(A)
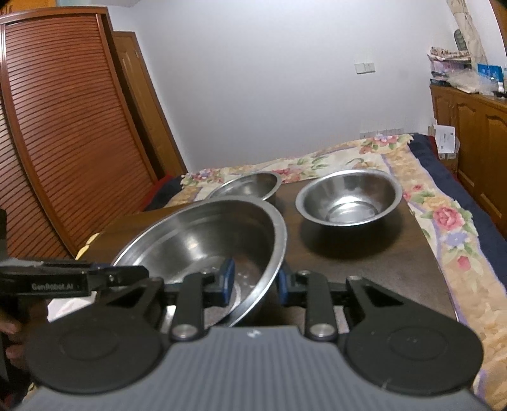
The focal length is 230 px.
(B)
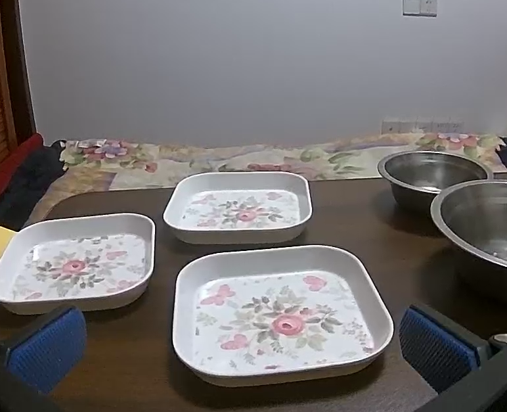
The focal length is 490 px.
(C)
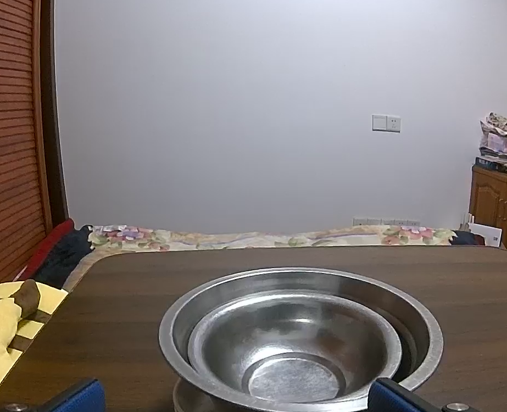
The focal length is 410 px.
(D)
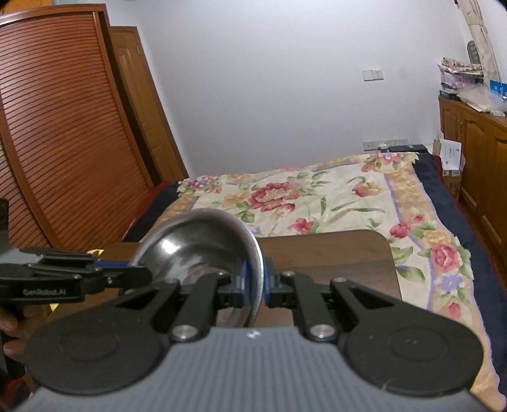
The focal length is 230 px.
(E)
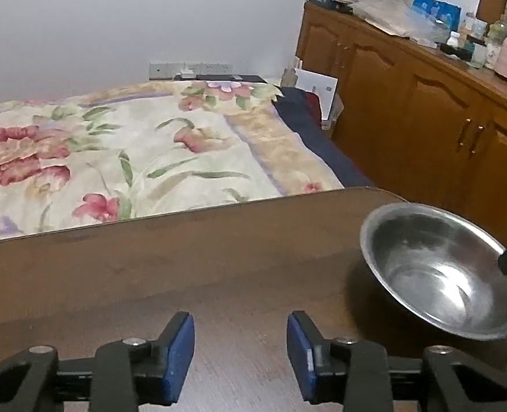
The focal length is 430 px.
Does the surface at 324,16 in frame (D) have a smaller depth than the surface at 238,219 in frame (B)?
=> no
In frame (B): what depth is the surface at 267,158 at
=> 1.49m
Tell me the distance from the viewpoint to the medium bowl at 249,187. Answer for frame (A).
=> 0.39m
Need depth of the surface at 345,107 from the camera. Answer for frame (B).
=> 2.26m
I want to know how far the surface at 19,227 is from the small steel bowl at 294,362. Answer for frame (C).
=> 1.10m
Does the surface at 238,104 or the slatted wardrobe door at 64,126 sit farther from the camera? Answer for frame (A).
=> the surface at 238,104
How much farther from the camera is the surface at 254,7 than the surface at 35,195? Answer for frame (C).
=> 0.89m
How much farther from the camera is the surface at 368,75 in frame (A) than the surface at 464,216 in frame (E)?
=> 0.22m
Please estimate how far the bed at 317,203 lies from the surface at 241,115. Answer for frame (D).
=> 1.35m
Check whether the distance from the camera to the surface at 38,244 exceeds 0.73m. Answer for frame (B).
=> no
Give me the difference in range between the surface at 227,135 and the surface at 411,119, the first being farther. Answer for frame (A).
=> 0.58m
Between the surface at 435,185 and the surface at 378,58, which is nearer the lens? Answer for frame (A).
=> the surface at 435,185
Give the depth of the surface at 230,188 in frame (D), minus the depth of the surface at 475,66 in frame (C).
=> -0.78m
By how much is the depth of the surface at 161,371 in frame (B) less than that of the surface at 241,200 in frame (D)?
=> 0.87m
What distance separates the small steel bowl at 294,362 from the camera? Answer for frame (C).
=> 0.27m
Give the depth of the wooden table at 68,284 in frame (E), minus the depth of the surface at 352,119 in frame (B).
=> -2.03m
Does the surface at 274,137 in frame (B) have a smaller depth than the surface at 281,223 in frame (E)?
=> no
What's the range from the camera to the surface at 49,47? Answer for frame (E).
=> 1.63m
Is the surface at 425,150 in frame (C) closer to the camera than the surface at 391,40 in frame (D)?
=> no
